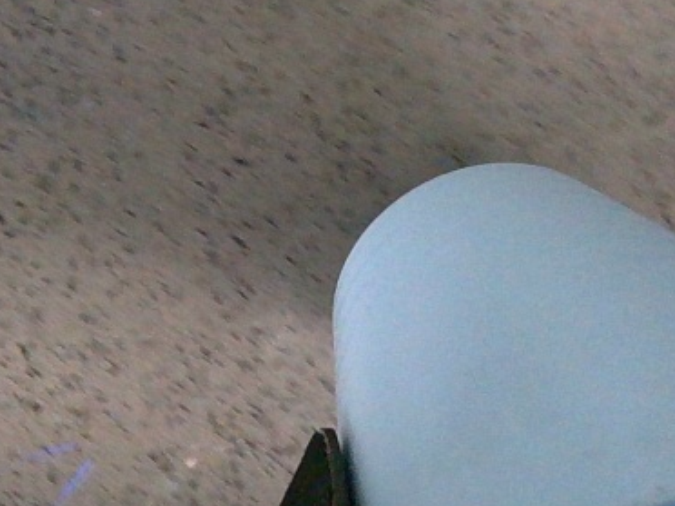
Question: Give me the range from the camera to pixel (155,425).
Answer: I'd say 16.7 cm.

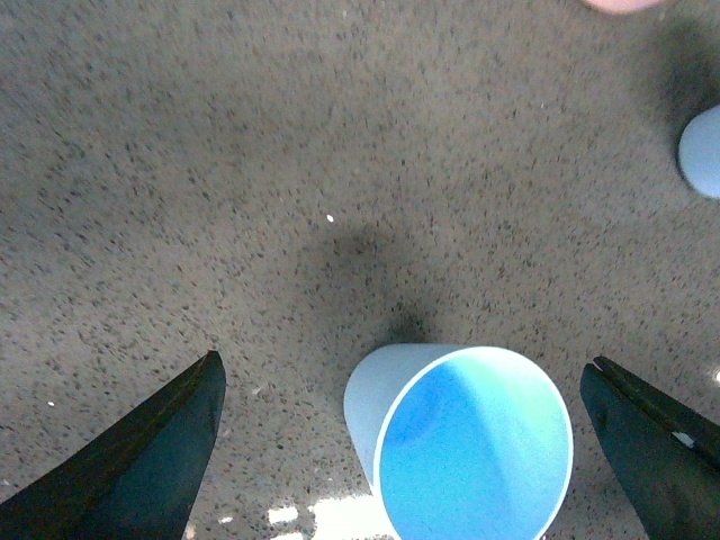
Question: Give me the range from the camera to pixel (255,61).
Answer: I'd say 21.9 cm.

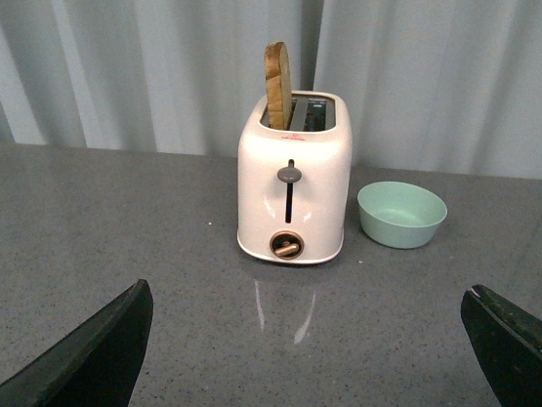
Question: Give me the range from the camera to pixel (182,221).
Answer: I'd say 57.1 cm.

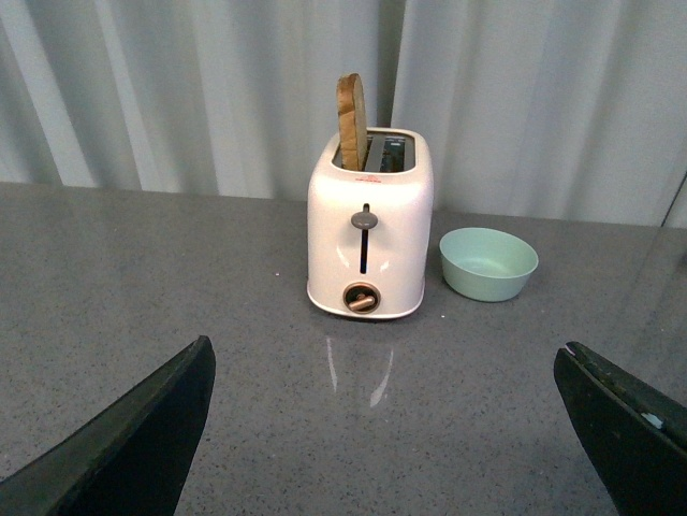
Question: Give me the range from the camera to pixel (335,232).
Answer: I'd say 41.6 cm.

